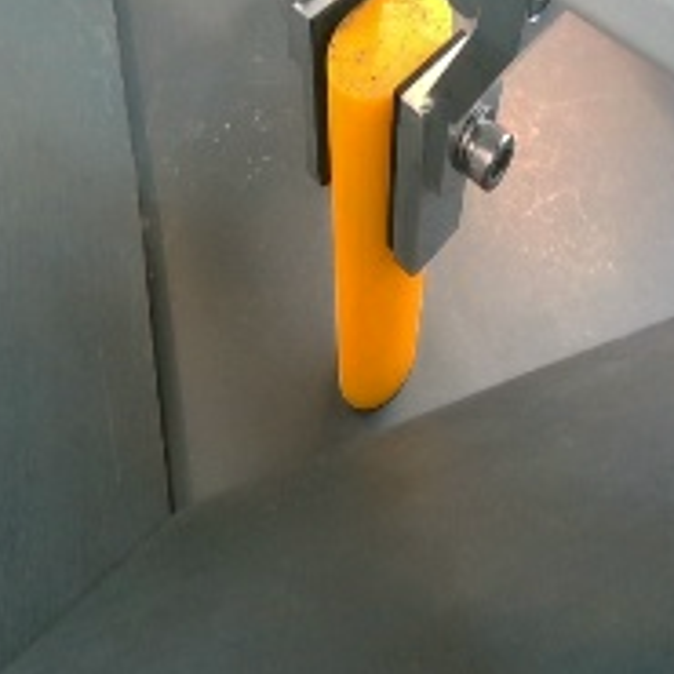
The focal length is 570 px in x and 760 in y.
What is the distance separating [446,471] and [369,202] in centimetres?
5.6

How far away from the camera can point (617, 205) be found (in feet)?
0.766

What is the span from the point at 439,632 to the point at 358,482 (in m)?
0.064

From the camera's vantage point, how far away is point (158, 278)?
22.3cm

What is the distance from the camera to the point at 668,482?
4.57 inches

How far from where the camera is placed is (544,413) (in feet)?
0.541

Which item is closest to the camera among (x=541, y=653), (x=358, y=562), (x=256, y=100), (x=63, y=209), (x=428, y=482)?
(x=541, y=653)

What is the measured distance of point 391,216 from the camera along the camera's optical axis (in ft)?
0.472

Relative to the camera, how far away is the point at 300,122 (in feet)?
0.841

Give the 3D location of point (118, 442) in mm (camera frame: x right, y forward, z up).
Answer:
(-65, 172, -24)

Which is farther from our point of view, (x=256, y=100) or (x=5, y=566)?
(x=256, y=100)

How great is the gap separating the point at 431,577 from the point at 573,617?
0.093ft

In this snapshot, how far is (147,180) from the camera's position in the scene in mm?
244

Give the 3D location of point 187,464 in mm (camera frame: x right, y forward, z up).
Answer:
(-50, 192, -32)

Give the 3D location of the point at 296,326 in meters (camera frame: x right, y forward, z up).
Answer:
(-0.015, 0.213, 0.003)

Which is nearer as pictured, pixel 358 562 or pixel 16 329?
pixel 358 562

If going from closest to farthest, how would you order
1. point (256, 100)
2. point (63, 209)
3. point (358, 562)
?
point (358, 562) → point (63, 209) → point (256, 100)

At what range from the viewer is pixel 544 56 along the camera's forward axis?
10.73 inches

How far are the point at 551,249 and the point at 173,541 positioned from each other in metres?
0.162

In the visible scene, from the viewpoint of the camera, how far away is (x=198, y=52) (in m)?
0.277

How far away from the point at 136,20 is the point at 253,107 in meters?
0.082

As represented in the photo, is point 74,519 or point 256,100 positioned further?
point 256,100
